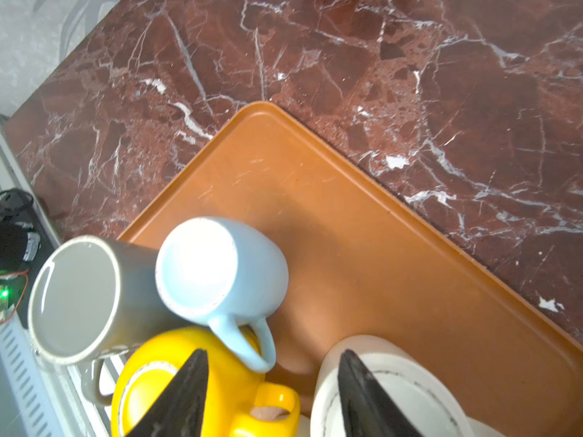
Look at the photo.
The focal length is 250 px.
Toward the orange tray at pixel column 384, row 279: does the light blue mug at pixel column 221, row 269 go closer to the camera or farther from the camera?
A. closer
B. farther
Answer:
B.
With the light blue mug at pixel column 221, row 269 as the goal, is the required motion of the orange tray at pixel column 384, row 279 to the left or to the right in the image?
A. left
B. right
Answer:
A.
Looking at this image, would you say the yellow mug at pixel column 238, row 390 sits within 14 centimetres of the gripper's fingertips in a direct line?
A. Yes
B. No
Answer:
A.
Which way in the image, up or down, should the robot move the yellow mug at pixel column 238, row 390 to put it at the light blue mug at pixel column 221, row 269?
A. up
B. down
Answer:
A.
